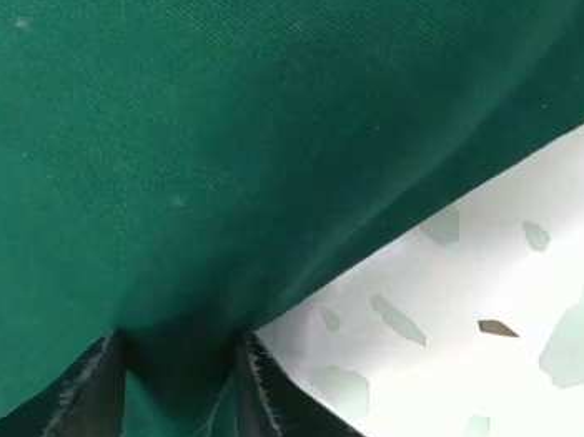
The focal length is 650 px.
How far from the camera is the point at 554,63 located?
0.134 metres

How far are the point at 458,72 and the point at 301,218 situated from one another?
38mm

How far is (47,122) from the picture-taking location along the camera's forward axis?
124 mm

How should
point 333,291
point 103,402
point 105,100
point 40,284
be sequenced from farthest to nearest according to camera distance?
point 333,291
point 40,284
point 105,100
point 103,402

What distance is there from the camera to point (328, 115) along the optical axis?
0.115 meters

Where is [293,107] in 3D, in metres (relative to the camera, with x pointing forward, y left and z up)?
(0.114, 0.000, 0.019)

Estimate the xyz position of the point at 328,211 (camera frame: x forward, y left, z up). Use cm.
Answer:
(12.7, -0.7, 0.1)

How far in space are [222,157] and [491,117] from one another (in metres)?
0.056

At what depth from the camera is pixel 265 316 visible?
14.7 cm

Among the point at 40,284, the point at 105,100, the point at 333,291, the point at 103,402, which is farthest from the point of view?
the point at 333,291

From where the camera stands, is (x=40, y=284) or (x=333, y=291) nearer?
(x=40, y=284)

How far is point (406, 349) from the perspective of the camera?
192 mm

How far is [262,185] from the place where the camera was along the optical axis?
120mm

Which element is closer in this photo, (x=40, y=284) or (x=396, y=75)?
(x=396, y=75)

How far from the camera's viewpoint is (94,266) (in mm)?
134

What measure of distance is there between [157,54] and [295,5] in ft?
0.083

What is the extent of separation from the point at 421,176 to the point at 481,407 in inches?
3.40

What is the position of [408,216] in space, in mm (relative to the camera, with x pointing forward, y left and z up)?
(158, -27, 0)

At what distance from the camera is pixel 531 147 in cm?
15.2

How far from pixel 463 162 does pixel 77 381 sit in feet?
0.304

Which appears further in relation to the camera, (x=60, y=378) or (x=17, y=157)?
(x=17, y=157)

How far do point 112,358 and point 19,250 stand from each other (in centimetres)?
3.8

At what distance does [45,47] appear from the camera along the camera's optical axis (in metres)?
0.117
